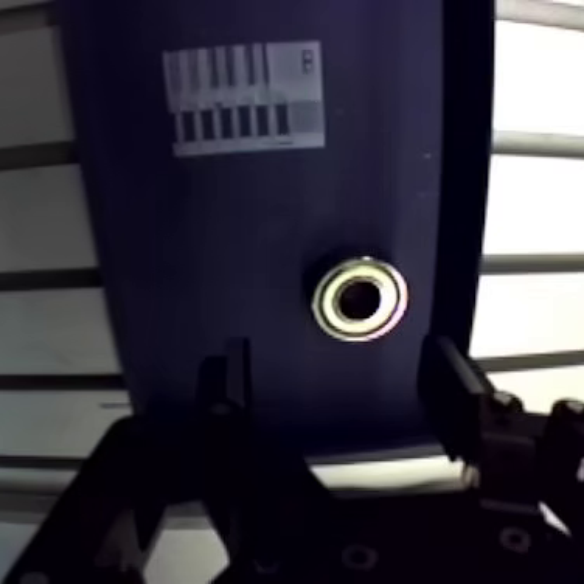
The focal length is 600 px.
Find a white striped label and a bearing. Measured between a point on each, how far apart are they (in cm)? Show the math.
White striped label: at (246, 97), depth ~ 18.5 cm
Bearing: at (361, 298), depth ~ 21.7 cm
Difference across the image ~ 7.8 cm
Depth difference = 21.7 - 18.5 = 3.2 cm
Distance = sqrt(difference across the image**2 + depth difference**2) = sqrt(7.8**2 + 3.2**2) = 8.4 cm
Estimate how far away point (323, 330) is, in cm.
21.8
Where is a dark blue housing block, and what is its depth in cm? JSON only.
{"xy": [198, 233], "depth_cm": 20.8}
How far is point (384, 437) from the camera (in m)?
0.243
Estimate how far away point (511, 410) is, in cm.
12.8
